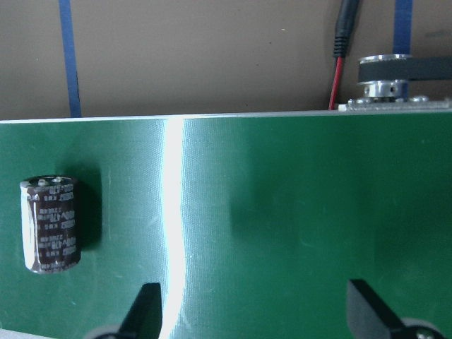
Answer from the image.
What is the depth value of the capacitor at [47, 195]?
About 18.1 centimetres.
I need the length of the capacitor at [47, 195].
About 5.6 centimetres.
